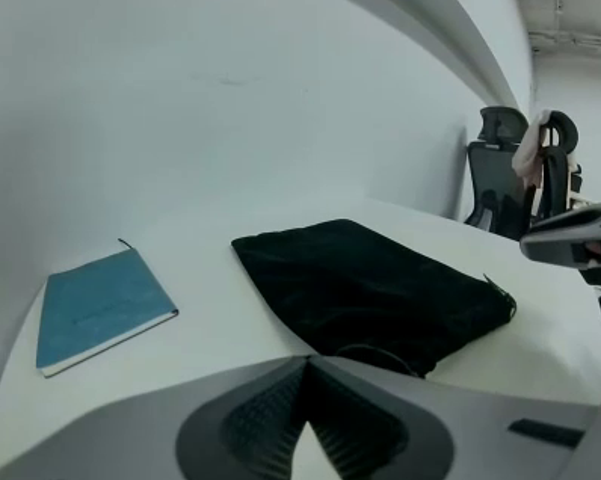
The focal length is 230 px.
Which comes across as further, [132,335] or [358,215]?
[358,215]

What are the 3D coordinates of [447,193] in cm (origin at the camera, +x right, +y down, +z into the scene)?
(72.8, -23.4, 100.5)

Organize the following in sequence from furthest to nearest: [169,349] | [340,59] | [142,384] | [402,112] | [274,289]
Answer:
1. [402,112]
2. [340,59]
3. [274,289]
4. [169,349]
5. [142,384]

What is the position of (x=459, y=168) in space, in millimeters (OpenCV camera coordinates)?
(823, -379, 1015)

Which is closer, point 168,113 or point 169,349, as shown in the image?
point 169,349

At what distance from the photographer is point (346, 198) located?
24.08 inches

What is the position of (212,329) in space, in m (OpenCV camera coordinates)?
(-0.090, 0.091, 0.213)

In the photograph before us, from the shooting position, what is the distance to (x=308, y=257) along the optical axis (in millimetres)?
305

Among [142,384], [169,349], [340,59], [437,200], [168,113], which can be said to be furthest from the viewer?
[437,200]

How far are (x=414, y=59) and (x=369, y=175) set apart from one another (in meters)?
0.431

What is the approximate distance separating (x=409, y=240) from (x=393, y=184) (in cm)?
39.8

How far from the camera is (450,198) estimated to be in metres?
1.046

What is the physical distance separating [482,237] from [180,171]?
22.70 inches

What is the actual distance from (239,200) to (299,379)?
0.394m

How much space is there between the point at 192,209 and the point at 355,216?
0.335 meters

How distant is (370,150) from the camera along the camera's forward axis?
604 millimetres

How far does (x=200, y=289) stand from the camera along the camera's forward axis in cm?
27.3

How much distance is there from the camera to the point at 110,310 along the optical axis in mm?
216

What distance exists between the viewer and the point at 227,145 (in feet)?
1.275

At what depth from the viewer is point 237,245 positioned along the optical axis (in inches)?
14.08

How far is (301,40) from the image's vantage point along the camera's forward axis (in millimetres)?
381

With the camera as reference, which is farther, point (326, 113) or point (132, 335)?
point (326, 113)

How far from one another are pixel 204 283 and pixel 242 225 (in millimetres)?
181
